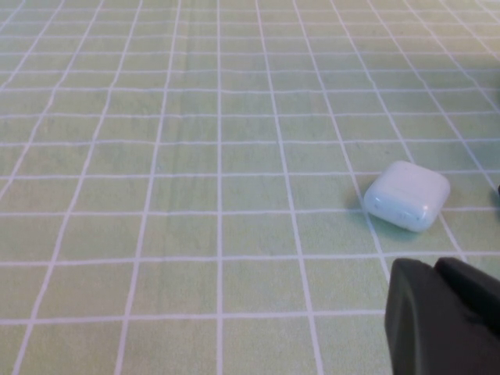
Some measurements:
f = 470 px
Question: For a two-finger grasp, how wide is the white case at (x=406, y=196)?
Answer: 4.3 centimeters.

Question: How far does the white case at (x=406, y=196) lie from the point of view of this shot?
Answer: 29.2 centimeters.

